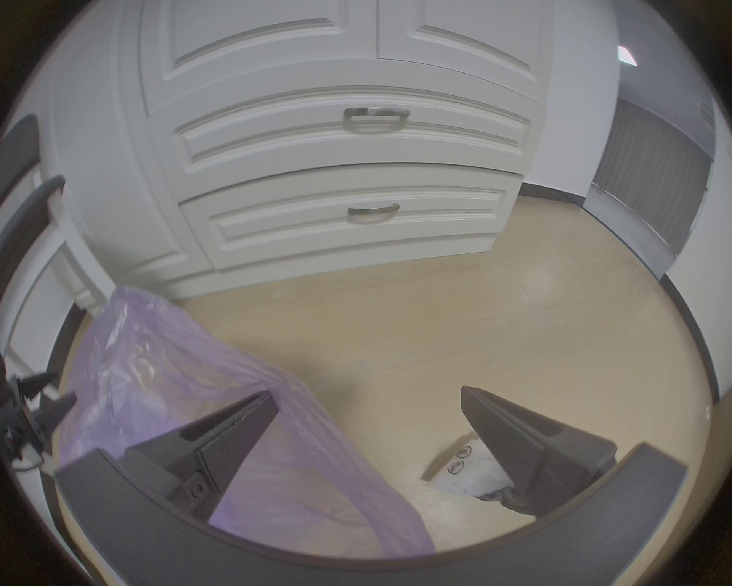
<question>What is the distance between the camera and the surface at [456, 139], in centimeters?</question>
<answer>Its depth is about 30.0 centimeters.</answer>
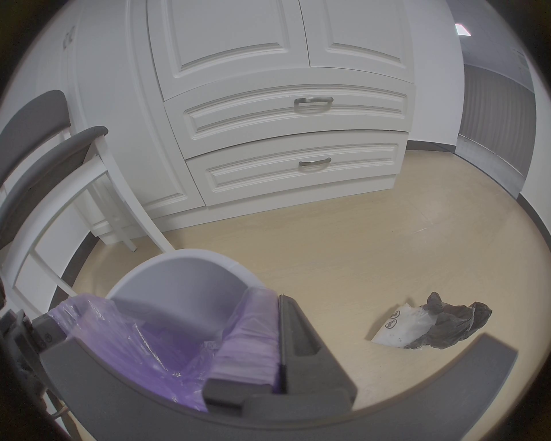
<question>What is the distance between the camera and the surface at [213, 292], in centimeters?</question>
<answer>Its depth is about 14.9 centimeters.</answer>
